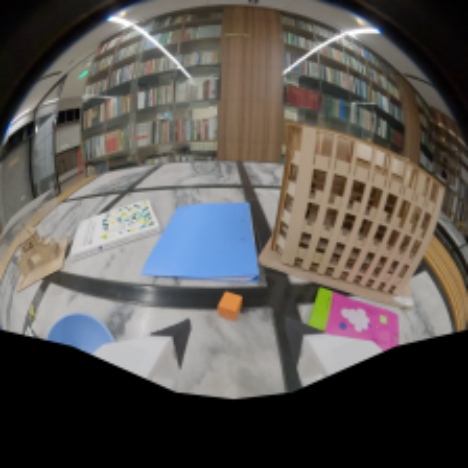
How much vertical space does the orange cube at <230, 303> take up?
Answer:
3.0 centimetres
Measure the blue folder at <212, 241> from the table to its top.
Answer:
1.8 centimetres
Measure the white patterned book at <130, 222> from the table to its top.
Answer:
2.4 centimetres
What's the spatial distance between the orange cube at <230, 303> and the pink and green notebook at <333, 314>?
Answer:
17.1 centimetres
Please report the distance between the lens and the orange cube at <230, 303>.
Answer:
25.2 centimetres
